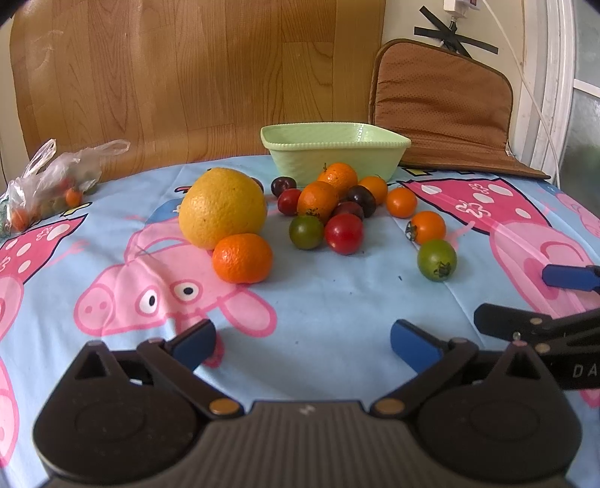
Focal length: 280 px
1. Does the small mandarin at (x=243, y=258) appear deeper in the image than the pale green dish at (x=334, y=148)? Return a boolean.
False
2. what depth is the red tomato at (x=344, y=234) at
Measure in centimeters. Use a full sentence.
Looking through the camera, the red tomato at (x=344, y=234) is about 19.4 cm away.
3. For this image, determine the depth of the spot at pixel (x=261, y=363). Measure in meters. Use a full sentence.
In this image, the depth of the spot at pixel (x=261, y=363) is roughly 0.136 m.
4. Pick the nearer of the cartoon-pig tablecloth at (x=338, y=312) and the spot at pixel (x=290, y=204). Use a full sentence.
Out of the cartoon-pig tablecloth at (x=338, y=312) and the spot at pixel (x=290, y=204), closest to the camera is the cartoon-pig tablecloth at (x=338, y=312).
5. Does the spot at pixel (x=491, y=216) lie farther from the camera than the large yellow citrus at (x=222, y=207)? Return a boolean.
True
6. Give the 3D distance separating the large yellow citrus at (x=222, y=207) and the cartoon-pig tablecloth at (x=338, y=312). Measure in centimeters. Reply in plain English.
Straight-line distance, the large yellow citrus at (x=222, y=207) to the cartoon-pig tablecloth at (x=338, y=312): 9.9 cm.
